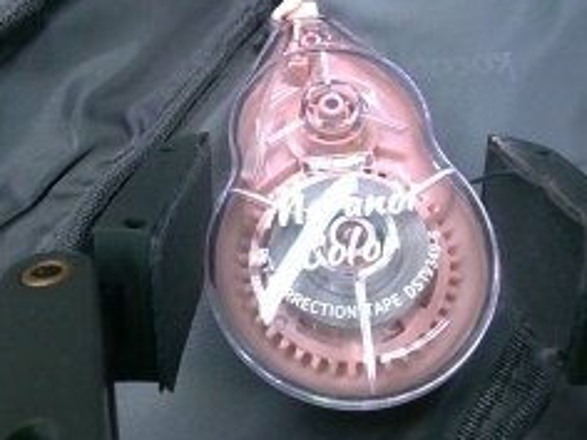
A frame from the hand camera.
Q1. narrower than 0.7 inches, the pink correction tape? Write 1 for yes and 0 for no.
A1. 0

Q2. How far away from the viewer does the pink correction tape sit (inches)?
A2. 3.1 inches

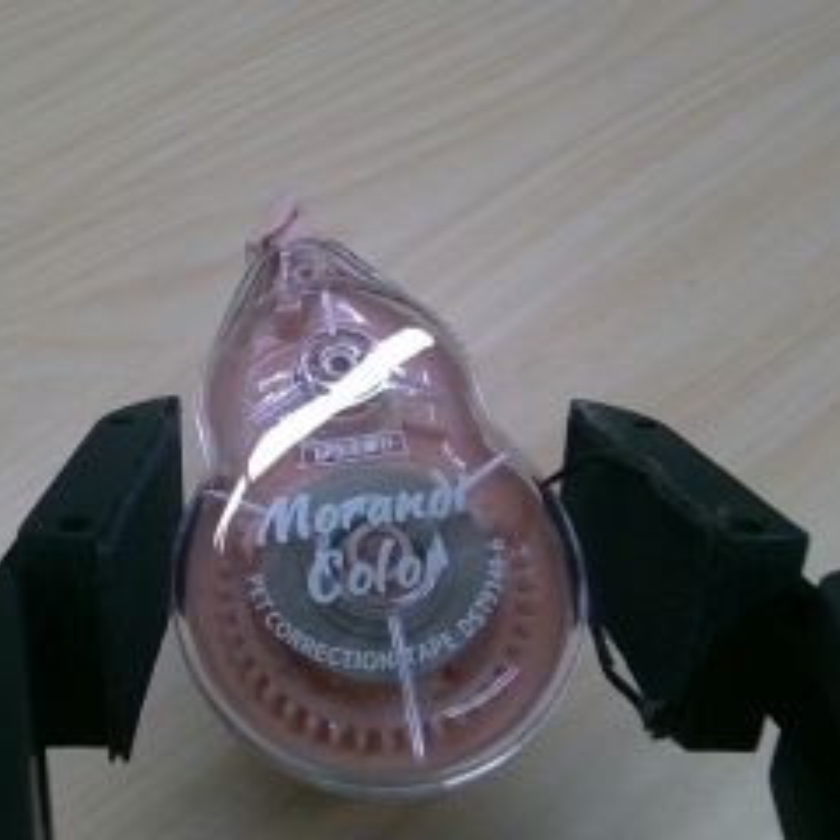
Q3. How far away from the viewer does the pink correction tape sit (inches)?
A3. 3.0 inches

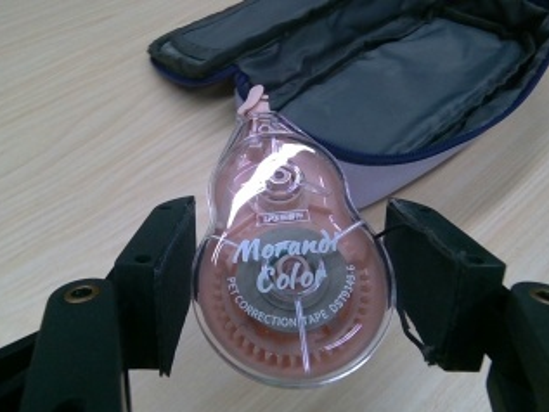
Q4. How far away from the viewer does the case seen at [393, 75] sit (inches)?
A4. 10.3 inches

